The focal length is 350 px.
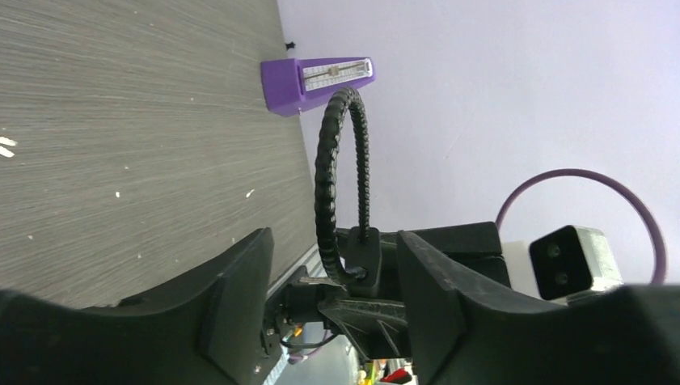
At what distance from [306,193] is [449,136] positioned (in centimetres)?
34.4

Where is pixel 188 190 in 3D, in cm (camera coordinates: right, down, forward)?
(-18.0, -0.2, 41.5)

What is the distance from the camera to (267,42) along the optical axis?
2.274 feet

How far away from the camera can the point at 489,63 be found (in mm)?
733

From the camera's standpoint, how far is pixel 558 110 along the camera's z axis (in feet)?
2.365

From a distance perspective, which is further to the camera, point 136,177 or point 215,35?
point 215,35

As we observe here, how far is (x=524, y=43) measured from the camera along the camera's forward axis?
71.2 centimetres

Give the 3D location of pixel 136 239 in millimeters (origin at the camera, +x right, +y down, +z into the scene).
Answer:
(-196, 46, 334)

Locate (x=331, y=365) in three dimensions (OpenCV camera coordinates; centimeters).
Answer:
(-1.9, 37.9, 76.3)

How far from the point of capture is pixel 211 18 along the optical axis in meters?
0.514

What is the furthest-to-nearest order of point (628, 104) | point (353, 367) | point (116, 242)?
point (353, 367) → point (628, 104) → point (116, 242)

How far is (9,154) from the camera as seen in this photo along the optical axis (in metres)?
0.243

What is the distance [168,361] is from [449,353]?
0.196 feet

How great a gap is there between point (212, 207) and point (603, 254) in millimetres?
406

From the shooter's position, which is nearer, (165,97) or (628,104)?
(165,97)

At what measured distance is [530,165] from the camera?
752mm

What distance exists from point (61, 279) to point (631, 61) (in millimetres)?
941

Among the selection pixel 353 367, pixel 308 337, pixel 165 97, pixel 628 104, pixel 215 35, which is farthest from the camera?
pixel 353 367

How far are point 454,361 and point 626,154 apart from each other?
33.46 inches

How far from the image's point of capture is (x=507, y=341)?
54 mm

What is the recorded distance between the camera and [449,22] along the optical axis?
0.736m

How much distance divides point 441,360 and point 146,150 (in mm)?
366
